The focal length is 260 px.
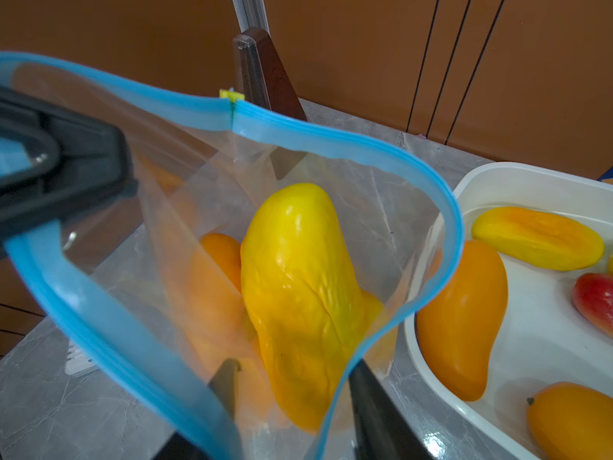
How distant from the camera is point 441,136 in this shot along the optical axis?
481 millimetres

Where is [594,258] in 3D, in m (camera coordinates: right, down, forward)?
(0.316, 0.029, 0.300)

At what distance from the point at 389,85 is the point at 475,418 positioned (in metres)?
0.456

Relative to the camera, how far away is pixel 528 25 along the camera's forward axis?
316mm

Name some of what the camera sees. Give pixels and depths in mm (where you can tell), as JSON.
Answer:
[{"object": "blue zipper strip", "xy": [109, 315]}, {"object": "glossy yellow mango", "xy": [292, 286], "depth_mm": 112}, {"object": "white plastic tub", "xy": [531, 175], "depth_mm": 324}]

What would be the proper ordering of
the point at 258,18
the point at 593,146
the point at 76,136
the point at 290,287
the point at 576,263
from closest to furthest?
the point at 76,136 < the point at 290,287 < the point at 576,263 < the point at 593,146 < the point at 258,18

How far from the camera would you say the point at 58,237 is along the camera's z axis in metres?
0.057

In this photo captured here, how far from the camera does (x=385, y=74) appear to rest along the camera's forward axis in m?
0.455

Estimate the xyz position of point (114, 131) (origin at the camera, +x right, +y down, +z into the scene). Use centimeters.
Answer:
(-4.7, -2.3, 6.1)

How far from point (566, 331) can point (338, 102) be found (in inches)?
19.48

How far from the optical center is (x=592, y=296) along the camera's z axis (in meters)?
0.285

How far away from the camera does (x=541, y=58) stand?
0.331m

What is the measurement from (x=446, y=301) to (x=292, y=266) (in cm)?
23.0

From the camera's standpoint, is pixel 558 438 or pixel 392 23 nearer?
pixel 558 438

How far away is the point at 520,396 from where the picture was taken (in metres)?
0.277

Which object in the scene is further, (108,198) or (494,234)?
(494,234)

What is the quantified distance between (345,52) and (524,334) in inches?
18.61

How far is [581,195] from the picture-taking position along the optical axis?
1.039ft
